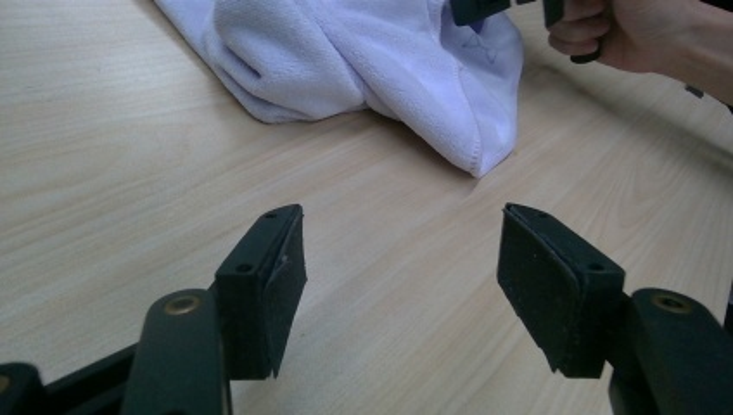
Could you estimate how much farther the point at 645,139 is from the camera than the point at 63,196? about 19.4 centimeters
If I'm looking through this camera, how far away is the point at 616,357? about 6.8 centimeters
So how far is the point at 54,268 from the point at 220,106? about 10.9 centimeters
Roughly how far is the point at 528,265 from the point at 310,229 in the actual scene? about 10.8 centimeters
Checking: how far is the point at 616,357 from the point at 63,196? about 18.7 centimeters
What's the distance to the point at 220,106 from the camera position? about 20.3 centimeters
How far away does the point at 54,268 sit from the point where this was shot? about 13.2 centimeters
